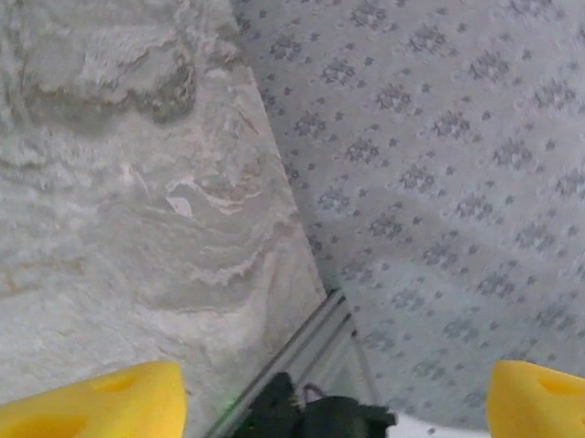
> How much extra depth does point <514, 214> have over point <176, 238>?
15.5cm
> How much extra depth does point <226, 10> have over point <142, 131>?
17.8cm
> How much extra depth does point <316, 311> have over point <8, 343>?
35.8cm
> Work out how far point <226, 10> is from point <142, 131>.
26.8cm
